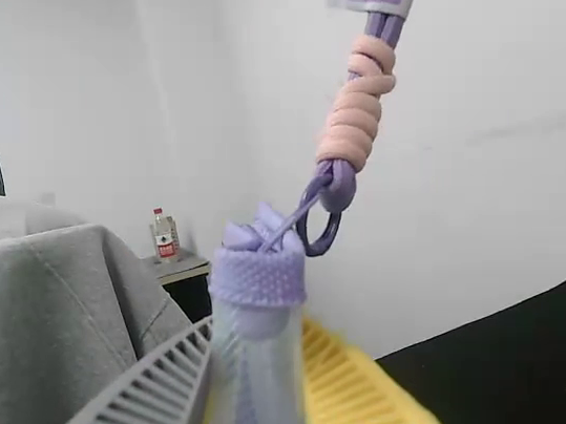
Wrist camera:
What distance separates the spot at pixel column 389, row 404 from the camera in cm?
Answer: ~8.9 cm
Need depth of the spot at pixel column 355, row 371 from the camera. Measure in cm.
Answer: ~9.9 cm
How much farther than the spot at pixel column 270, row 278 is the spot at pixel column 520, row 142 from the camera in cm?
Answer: ~64.3 cm
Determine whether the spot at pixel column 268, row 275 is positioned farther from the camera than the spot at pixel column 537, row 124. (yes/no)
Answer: no
